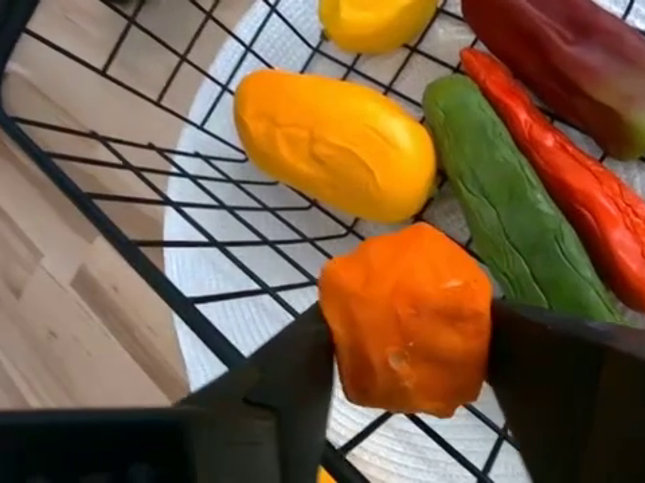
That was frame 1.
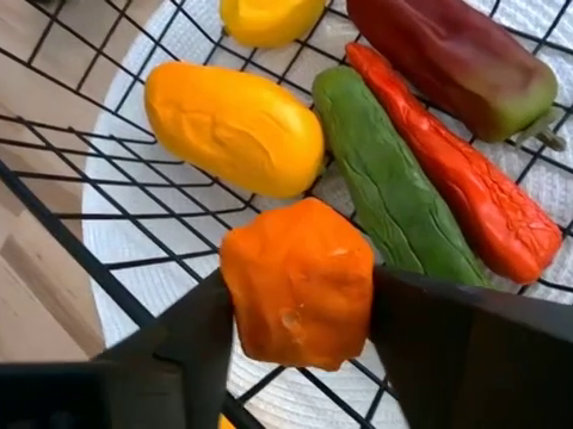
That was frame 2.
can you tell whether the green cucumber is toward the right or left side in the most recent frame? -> right
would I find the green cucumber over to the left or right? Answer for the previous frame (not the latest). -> right
